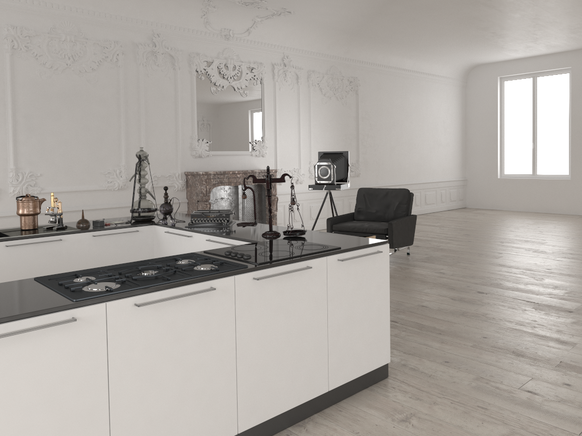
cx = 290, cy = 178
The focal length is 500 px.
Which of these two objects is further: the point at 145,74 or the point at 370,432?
the point at 145,74

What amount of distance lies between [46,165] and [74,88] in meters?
1.09

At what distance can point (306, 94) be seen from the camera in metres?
9.59

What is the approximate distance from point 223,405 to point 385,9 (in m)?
7.18

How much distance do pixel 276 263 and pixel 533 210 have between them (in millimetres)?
11611

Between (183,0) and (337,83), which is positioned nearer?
(183,0)

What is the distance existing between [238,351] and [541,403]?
5.90 feet

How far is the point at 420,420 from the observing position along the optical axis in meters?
2.69

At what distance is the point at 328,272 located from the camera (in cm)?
282

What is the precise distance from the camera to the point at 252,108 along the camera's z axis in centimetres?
871

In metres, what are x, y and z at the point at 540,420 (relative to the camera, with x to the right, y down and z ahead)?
(1.33, 1.29, 2.68)

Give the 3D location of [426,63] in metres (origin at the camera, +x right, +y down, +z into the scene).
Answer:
(3.27, -2.77, 12.13)

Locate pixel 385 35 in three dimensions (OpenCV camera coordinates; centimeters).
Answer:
(185, -281, 990)

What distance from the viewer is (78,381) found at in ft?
6.21

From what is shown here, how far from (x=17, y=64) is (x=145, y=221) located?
331 centimetres

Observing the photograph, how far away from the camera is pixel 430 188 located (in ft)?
41.1

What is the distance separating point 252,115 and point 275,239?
5627mm

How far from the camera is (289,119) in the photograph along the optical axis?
30.5 feet

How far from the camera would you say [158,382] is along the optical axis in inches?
83.4

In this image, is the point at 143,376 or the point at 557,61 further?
the point at 557,61

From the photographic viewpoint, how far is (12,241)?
3573 millimetres

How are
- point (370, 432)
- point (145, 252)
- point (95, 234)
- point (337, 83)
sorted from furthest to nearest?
point (337, 83)
point (145, 252)
point (95, 234)
point (370, 432)

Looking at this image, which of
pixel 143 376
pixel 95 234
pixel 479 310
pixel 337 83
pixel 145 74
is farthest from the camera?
pixel 337 83
